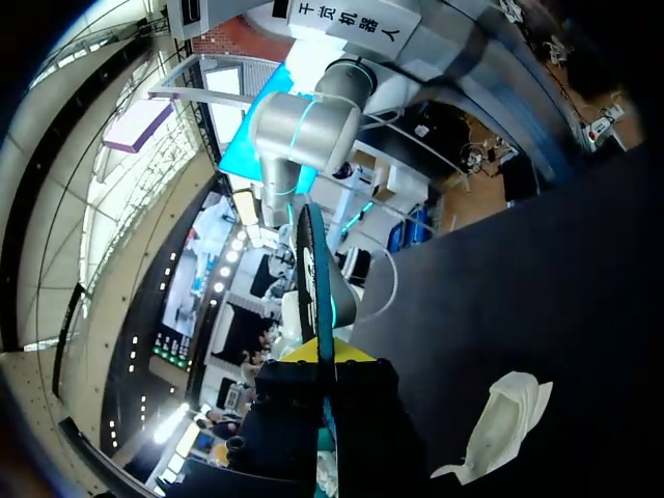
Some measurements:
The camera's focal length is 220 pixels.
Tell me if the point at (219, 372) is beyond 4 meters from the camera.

yes

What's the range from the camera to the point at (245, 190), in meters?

Roughly 4.502 meters from the viewpoint.

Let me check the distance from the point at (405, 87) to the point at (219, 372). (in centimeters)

Looks like 705.4 centimeters.

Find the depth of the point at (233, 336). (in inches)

Somewhere near 215.5 inches.

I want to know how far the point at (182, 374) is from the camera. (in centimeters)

I'd estimate 485.8 centimeters.

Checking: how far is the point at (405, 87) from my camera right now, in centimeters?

That's 39.2 centimeters.

